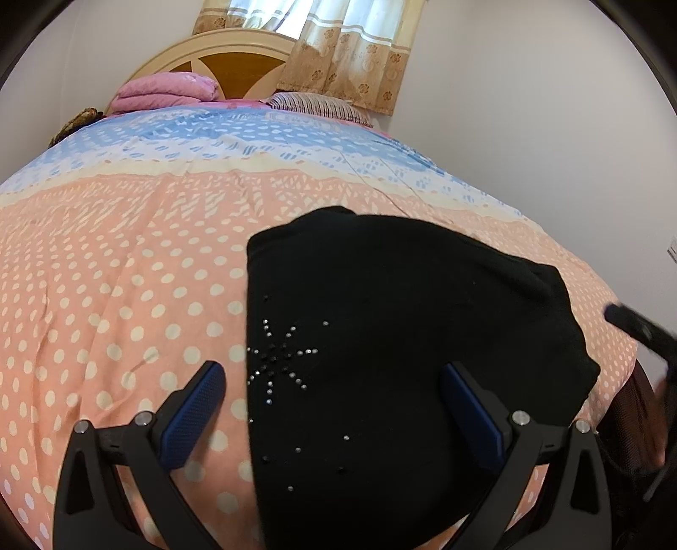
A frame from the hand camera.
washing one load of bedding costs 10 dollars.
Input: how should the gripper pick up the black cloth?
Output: gently pinch it by an edge
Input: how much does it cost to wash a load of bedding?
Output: 10 dollars
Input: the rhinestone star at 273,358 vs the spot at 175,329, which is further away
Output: spot at 175,329
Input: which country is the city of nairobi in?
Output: nairobi is in kenya.
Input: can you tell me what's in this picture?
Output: a black piece of fabric with shiny studs lies on a bed with a polka-dot cover, with gripper jaws in front and pillows, a headboard and curtains at the back.
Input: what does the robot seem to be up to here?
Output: it looks like it's handling or folding a black piece of fabric on a bed.
